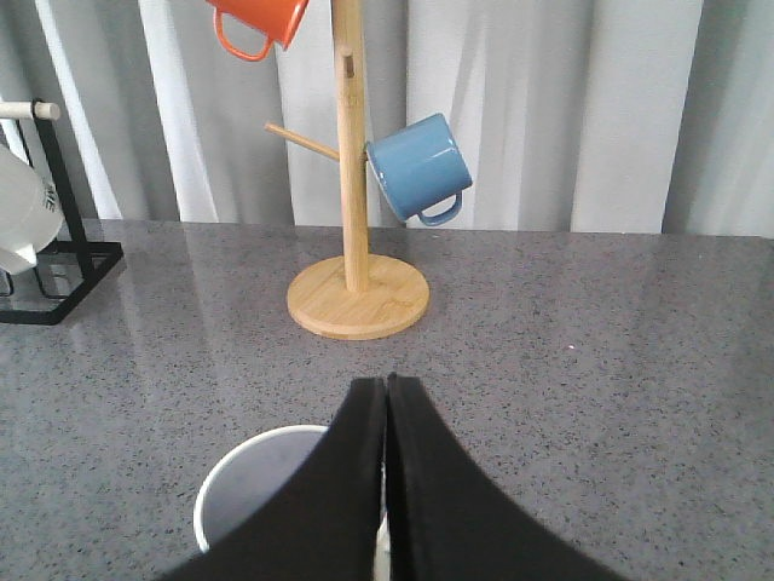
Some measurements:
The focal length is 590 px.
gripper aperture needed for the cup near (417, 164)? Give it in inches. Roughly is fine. Roughly 3 inches.
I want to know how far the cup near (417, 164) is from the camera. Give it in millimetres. Roughly 457 millimetres.
